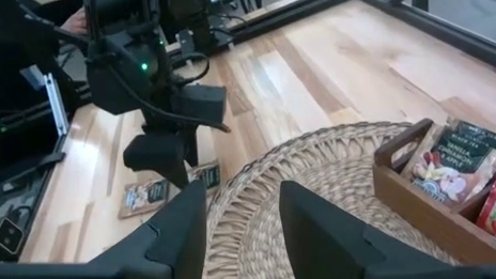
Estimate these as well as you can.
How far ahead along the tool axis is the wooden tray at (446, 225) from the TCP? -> About 0.143 m
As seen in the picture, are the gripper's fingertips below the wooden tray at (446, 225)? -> No
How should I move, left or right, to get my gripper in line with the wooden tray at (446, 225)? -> Right
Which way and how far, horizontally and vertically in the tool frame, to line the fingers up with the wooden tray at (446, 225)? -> Right 0.184 m, down 0.115 m
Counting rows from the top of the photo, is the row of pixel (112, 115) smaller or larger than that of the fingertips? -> Smaller
